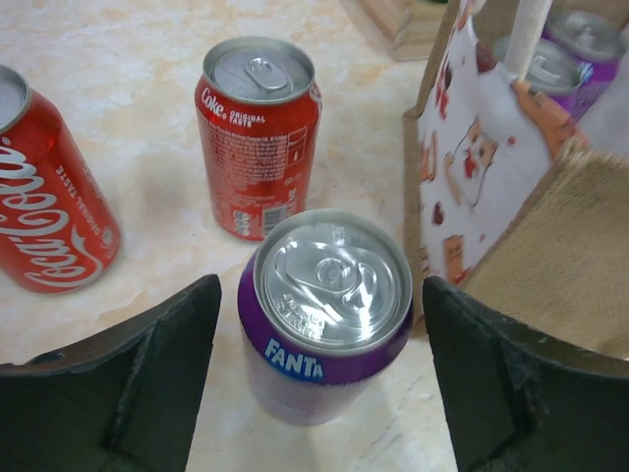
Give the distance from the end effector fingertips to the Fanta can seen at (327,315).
Looks like 32 mm.
